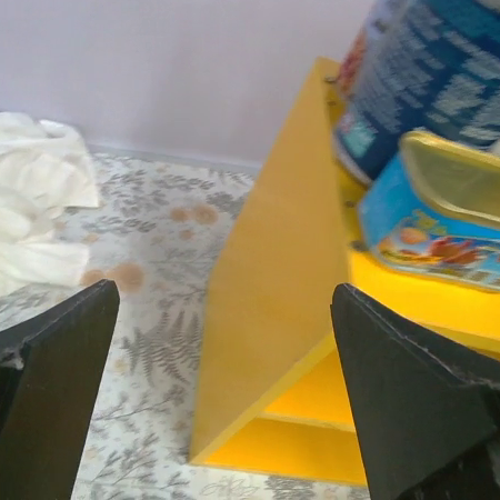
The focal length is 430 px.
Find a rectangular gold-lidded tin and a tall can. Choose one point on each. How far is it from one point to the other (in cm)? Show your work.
Rectangular gold-lidded tin: pixel (453, 211), depth ≈ 18.2 cm
Tall can: pixel (486, 39), depth ≈ 18.4 cm
Difference in the image plane ≈ 7.6 cm
Depth difference = 18.4 − 18.2 = 0.2 cm
Distance = √(difference in the image plane² + depth difference²) = √(7.6² + 0.2²) = 7.6 cm
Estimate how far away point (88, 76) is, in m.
0.62
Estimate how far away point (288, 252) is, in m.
0.30
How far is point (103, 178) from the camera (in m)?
0.66
